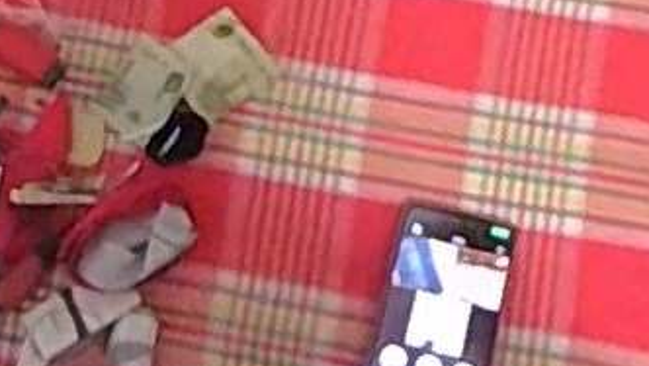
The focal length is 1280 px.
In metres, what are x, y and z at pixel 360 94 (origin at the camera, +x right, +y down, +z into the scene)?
(0.024, -0.059, 0.882)

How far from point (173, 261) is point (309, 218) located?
0.095 metres

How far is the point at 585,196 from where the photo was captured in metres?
0.874

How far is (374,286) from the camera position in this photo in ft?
2.752

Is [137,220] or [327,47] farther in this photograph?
[327,47]

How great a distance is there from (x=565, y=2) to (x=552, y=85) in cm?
6.1

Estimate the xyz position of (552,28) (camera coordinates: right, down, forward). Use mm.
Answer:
(155, -106, 909)

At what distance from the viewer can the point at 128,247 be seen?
797 millimetres

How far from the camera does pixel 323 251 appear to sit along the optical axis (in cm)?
84.4

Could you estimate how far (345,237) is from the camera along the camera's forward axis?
0.846 m

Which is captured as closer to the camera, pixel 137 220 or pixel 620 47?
pixel 137 220

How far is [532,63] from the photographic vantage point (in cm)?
90.2

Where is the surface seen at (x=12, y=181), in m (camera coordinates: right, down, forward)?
(-0.204, -0.002, 0.830)

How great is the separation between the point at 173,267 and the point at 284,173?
0.326 ft

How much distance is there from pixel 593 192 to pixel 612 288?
0.067 m

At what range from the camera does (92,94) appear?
858 mm

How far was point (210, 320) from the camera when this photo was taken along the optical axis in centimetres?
82.8

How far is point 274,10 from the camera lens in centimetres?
89.2

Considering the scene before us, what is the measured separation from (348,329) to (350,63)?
0.185 metres

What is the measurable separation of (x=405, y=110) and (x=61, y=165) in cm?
23.5
